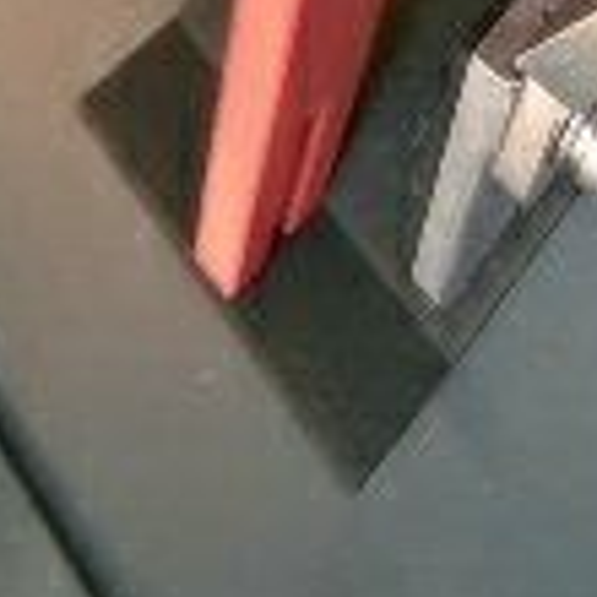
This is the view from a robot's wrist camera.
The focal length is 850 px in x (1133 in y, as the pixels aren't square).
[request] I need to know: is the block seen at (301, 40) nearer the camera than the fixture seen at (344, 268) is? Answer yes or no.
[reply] yes
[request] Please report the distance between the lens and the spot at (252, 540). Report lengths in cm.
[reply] 29.3 cm
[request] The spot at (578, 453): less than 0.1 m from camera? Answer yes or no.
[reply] no
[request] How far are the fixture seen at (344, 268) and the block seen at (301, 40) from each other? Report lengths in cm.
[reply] 8.7 cm
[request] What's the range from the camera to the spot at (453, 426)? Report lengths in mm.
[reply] 257 mm
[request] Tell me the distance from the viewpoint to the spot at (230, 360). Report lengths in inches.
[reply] 11.3 in
